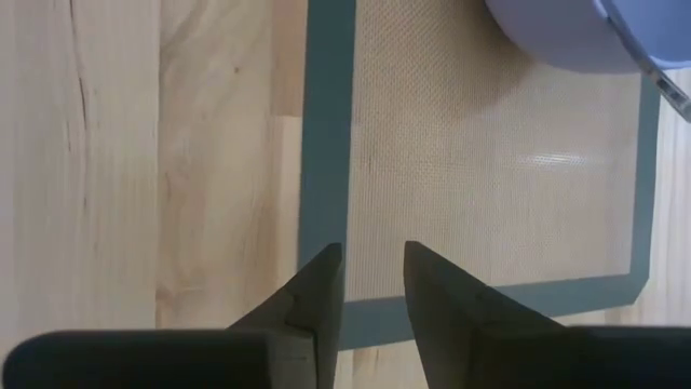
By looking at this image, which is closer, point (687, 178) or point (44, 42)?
point (44, 42)

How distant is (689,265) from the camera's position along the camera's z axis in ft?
1.007

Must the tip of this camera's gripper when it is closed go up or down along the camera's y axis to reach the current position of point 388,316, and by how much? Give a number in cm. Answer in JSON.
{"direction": "down", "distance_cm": 4.5}

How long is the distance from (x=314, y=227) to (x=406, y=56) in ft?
0.340

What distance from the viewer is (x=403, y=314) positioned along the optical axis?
0.633 feet

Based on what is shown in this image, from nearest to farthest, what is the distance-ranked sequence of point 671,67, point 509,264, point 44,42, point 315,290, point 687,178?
1. point 315,290
2. point 44,42
3. point 671,67
4. point 509,264
5. point 687,178

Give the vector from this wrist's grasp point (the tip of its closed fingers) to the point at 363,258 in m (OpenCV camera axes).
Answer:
(0.000, 0.013, 0.073)

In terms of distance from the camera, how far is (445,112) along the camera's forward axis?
20.0 cm

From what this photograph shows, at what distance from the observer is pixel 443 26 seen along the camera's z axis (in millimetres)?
197

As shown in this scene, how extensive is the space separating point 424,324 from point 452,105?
0.149 meters

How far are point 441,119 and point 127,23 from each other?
0.155m

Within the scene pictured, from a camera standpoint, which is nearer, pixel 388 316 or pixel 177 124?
pixel 177 124

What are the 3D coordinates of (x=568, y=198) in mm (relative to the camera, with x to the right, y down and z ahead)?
(157, 1, 242)

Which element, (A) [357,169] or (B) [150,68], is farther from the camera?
(A) [357,169]

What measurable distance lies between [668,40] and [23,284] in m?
0.309

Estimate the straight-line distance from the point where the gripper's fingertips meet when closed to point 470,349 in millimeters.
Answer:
48

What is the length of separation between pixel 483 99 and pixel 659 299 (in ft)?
0.802

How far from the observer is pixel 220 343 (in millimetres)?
35

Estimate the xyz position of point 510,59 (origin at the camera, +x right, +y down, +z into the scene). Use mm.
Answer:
(104, -86, 217)

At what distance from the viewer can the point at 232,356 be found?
0.036m

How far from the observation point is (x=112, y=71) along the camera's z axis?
5.41 inches

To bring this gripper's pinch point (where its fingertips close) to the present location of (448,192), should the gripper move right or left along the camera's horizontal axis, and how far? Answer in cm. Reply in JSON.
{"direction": "right", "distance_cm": 5.0}

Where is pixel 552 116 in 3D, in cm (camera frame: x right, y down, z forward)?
(14.0, -5.4, 23.3)

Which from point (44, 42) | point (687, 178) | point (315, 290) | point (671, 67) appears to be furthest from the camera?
point (687, 178)

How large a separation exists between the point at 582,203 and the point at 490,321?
0.781ft

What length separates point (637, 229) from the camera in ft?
0.904

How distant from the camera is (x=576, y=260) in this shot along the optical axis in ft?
0.813
